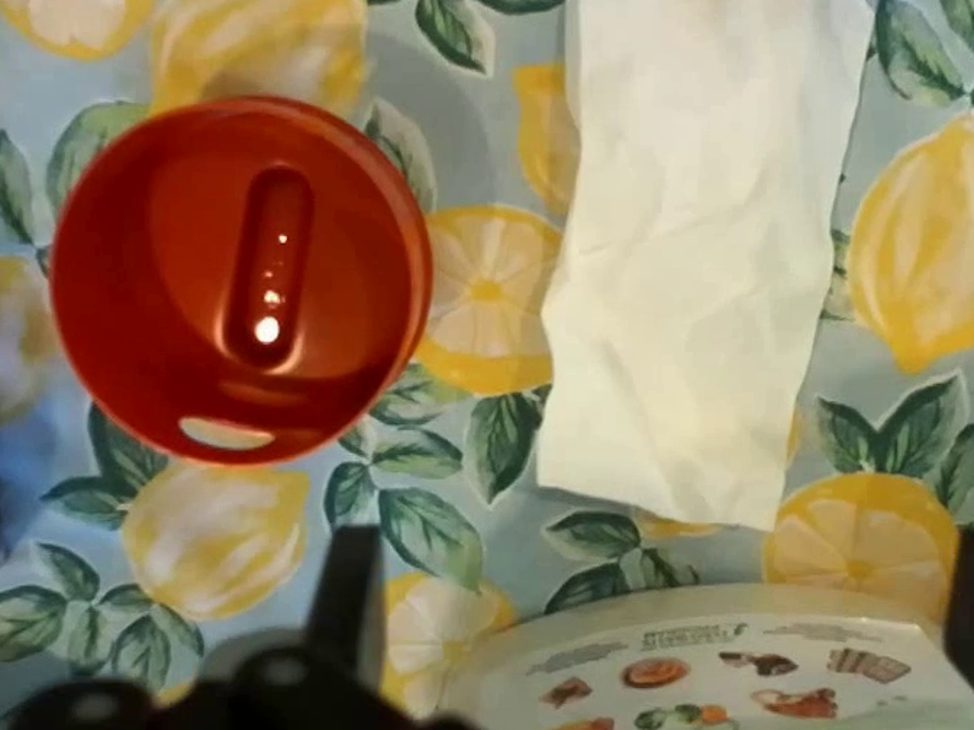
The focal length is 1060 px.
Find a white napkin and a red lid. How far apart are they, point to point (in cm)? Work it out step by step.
White napkin: at (712, 63), depth: about 36.1 cm
Red lid: at (242, 255), depth: about 39.5 cm
Difference across the image: about 17.8 cm
Depth difference = 39.5 - 36.1 = 3.4 cm
Straight-line distance = sqrt(difference across the image^2 + depth difference^2) = sqrt(17.8^2 + 3.4^2) = 18.1 cm
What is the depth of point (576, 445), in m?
0.40
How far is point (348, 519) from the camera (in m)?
0.44
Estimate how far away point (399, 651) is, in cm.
45.2
